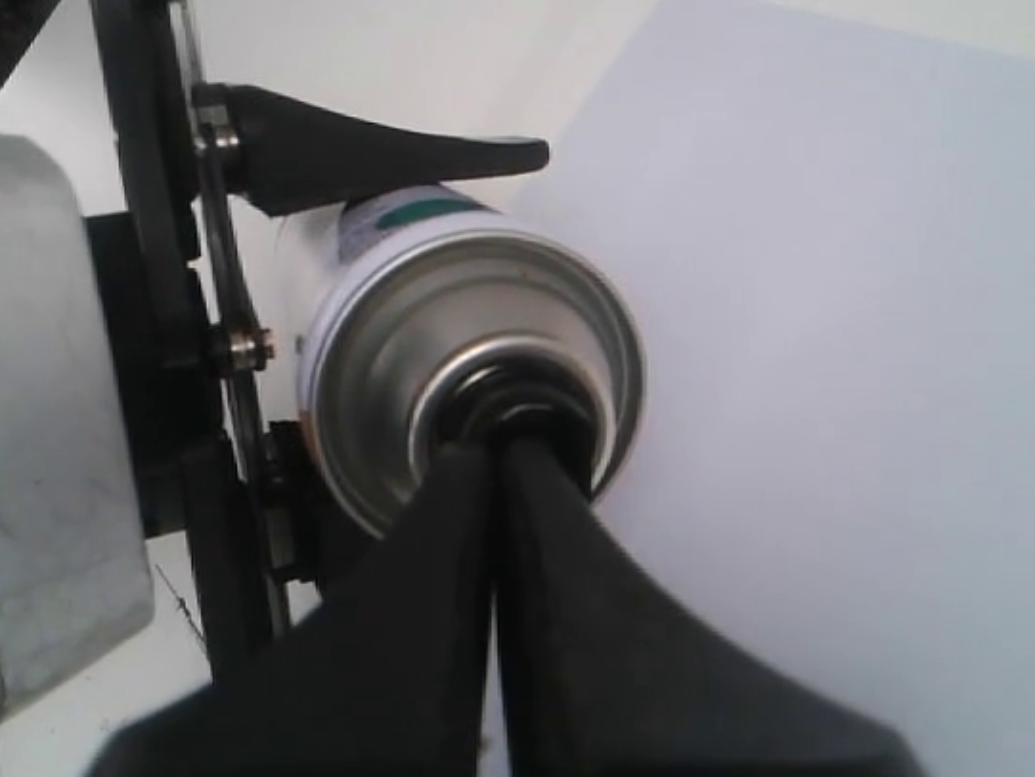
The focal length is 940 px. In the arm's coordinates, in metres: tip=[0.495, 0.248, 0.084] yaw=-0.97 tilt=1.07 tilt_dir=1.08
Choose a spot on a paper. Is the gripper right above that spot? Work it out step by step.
Paper: at (836, 213)
Spot straight below the gripper: (813, 673)
Gap right in the image ≈ 0.024 m
Gap up in the image ≈ 0.102 m
Image right, in the arm's axes = (cos(yaw), sin(yaw)) = (cos(-0.97), sin(-0.97)) = (0.565, -0.825)
Image up, in the arm's axes = (-sin(yaw), cos(yaw)) = (0.825, 0.565)
Move = gap right × image right + gap up × image up = 0.024 × (0.565, -0.825) + 0.102 × (0.825, 0.565) = (0.098, 0.038) m
New position = tip + move = (0.495, 0.248) + (0.098, 0.038) = (0.593, 0.286) m
Distance to move = √(0.098² + 0.038²) = 0.105 m
Lined up (within 0.02 m)? 0.105 ≥ 0.02, so no
